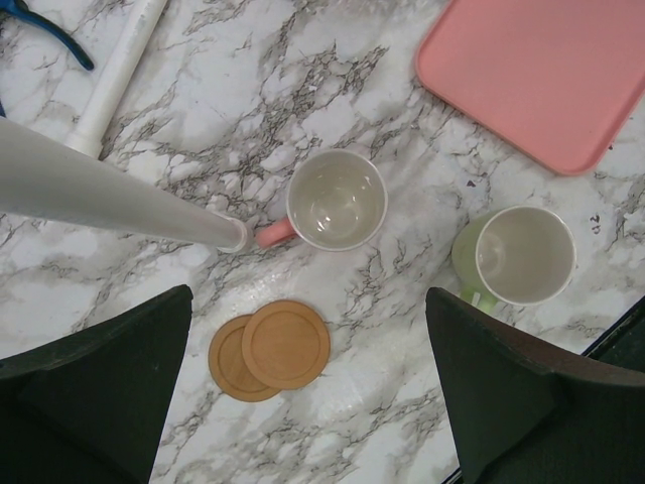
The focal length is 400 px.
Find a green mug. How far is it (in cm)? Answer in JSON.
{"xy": [514, 254], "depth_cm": 39.0}
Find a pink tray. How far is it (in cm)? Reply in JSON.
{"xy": [547, 73], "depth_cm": 41.6}
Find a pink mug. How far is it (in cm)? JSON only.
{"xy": [337, 194], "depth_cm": 40.5}
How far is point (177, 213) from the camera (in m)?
0.215
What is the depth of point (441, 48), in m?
0.418
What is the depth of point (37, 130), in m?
0.424
